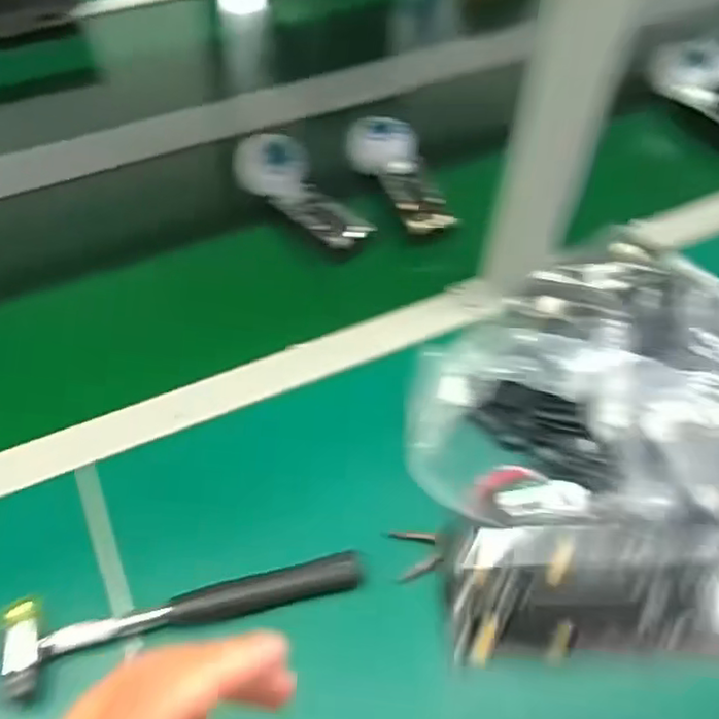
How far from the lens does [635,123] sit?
91.6 cm

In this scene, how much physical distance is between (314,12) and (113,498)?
44.65 inches

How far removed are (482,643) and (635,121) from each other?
857 millimetres

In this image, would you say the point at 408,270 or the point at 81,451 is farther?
the point at 408,270

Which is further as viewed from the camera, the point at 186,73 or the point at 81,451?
the point at 186,73

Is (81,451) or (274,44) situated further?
(274,44)

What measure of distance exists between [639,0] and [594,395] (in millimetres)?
1178

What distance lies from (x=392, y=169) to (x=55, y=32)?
0.791 meters

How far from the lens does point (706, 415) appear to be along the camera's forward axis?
1.778 ft

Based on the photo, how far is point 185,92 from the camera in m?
1.360

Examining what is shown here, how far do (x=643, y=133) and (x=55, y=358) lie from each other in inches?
31.05

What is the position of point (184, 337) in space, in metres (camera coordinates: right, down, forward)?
(-0.167, -0.022, 0.614)

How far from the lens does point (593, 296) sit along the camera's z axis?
589 millimetres

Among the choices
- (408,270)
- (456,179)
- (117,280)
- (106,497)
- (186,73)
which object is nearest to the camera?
(106,497)

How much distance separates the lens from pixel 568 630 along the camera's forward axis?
243 millimetres

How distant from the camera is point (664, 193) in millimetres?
914

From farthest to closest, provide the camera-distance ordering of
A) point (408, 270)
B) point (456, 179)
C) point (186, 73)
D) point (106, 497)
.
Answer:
point (186, 73)
point (456, 179)
point (408, 270)
point (106, 497)

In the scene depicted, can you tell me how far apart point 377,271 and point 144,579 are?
0.364 metres

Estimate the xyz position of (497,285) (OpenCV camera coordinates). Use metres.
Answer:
(0.121, -0.068, 0.619)

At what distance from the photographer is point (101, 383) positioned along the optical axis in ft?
1.885

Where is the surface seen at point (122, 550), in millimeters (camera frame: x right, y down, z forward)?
(-175, 139, 475)

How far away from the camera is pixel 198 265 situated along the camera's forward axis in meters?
0.613

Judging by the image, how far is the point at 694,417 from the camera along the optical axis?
1.795 ft
